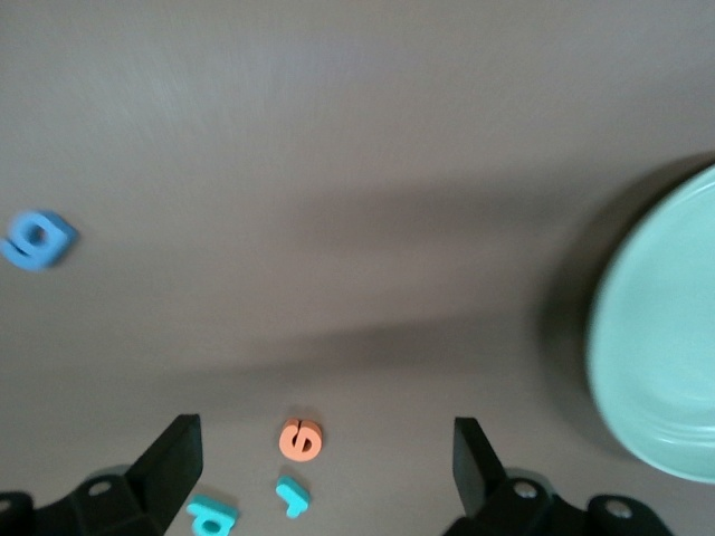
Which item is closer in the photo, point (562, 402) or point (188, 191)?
point (188, 191)

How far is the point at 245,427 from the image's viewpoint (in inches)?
10.43

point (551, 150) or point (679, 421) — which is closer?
point (551, 150)

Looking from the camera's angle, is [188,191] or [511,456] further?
[511,456]

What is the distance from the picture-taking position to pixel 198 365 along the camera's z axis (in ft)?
0.832

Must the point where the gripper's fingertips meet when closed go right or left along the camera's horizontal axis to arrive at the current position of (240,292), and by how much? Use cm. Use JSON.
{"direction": "left", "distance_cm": 5.6}

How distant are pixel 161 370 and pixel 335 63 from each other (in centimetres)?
19.7

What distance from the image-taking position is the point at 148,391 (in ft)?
0.844

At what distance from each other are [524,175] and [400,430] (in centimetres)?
16.7

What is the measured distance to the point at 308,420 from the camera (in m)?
0.265

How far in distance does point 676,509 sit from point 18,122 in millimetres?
458

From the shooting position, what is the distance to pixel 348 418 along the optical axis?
265 millimetres

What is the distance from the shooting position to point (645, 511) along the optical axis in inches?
3.74

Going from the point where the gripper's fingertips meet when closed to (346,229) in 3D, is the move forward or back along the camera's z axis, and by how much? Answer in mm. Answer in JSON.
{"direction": "forward", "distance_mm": 70}

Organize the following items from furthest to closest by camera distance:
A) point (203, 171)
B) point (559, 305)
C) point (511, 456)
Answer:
point (511, 456)
point (559, 305)
point (203, 171)

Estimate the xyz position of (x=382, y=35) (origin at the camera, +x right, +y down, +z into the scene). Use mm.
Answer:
(11, -114, 209)

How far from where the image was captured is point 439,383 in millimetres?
259

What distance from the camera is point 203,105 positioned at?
216 millimetres

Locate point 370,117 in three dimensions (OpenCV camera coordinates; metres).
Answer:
(0.005, -0.077, 0.219)

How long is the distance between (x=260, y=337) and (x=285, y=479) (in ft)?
0.322

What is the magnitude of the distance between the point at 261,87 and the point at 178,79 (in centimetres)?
4.2

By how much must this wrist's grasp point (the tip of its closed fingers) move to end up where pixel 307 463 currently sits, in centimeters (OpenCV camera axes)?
(-2.3, 6.4, 11.0)

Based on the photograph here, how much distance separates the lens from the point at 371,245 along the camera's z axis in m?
0.237

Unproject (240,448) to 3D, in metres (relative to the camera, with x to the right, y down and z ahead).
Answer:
(-0.075, 0.112, 0.269)

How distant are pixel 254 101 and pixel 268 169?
0.034 metres

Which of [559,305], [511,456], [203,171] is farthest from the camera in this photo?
[511,456]

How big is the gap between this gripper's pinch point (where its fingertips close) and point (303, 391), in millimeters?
99
